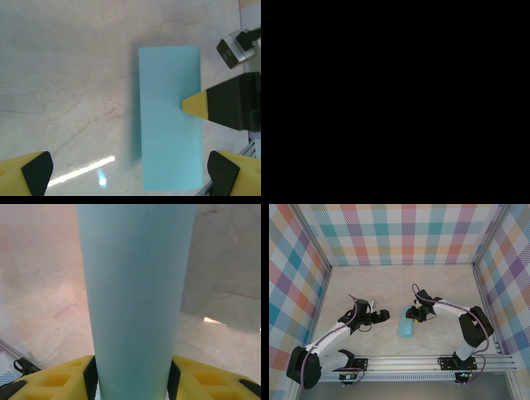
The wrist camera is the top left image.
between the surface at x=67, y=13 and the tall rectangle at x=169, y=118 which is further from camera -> tall rectangle at x=169, y=118
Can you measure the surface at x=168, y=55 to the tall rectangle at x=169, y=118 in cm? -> 8.4
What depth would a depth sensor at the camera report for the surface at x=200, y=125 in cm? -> 21.8
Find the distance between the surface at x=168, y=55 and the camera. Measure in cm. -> 21.6
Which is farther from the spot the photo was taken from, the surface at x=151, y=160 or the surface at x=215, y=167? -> surface at x=151, y=160
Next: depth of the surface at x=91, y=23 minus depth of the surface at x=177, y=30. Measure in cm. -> -12.1
